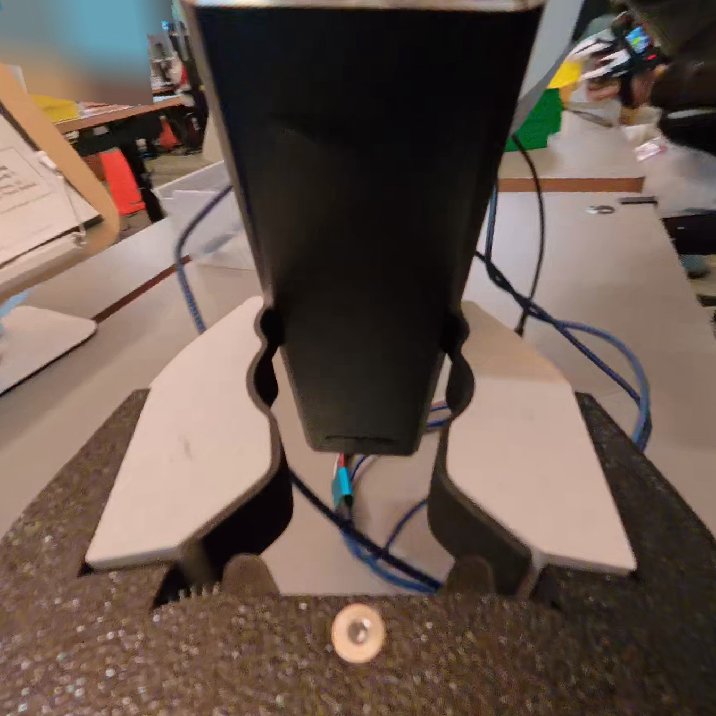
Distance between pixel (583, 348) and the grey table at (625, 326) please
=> 5.8 cm
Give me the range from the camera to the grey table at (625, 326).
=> 36.7 cm
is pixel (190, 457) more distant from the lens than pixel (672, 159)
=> no
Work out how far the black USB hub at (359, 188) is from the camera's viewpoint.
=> 8.0 cm
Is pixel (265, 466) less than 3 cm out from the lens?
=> no
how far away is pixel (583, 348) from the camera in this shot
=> 34.3 cm
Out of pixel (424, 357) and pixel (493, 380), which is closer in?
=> pixel (493, 380)
